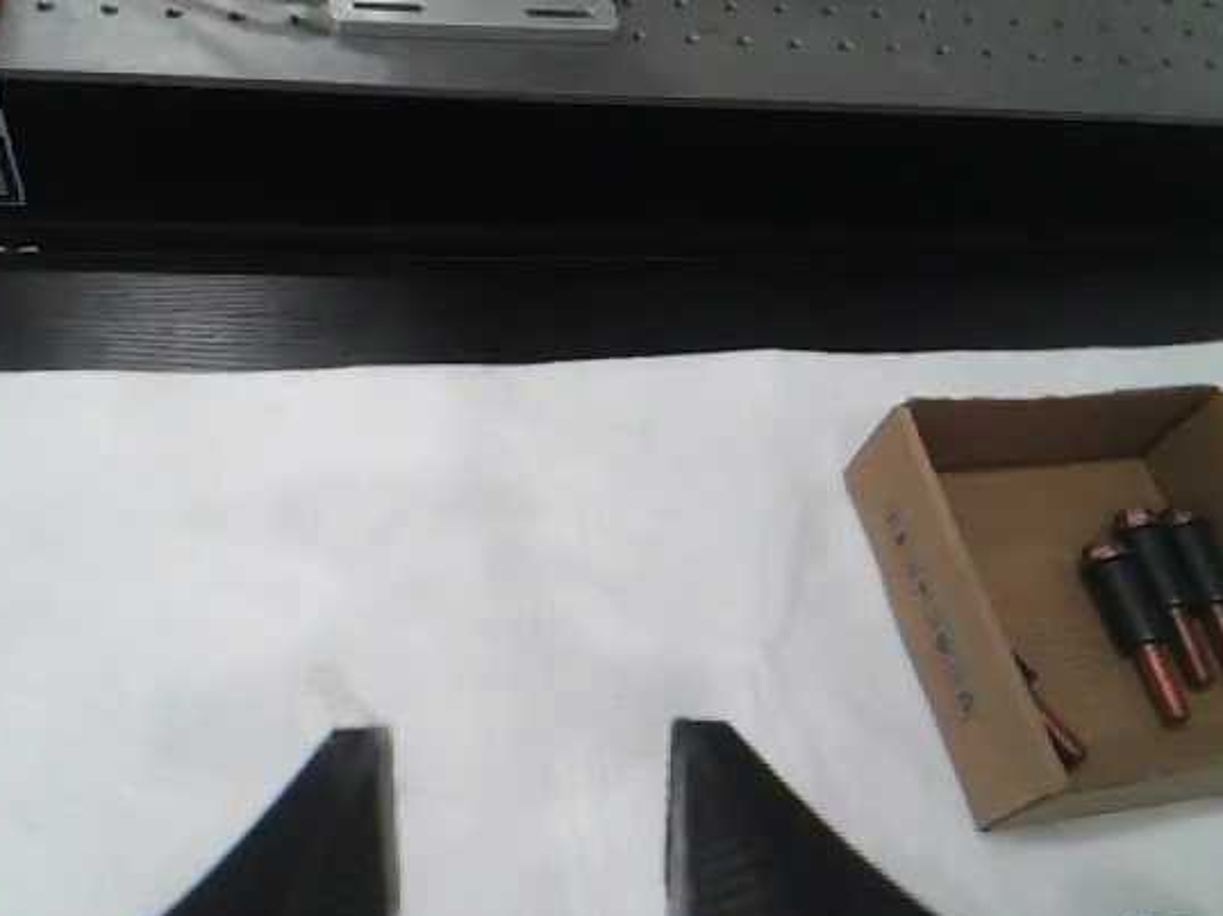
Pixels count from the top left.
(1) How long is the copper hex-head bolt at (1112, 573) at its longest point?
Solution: 73 mm
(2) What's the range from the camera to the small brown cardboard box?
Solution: 471 mm
